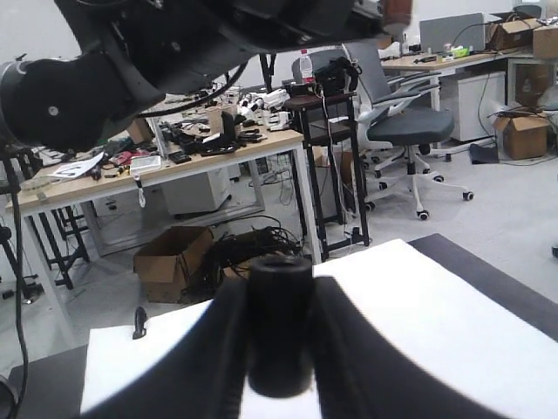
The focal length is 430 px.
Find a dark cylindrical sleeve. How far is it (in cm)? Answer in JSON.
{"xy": [279, 349], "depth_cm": 10.6}
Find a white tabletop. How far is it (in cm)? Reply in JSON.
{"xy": [452, 305], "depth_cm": 64.0}
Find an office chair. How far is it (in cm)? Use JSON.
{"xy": [411, 131], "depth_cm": 252.7}
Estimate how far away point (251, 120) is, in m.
2.10
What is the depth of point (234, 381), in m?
0.09
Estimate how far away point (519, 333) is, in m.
0.56
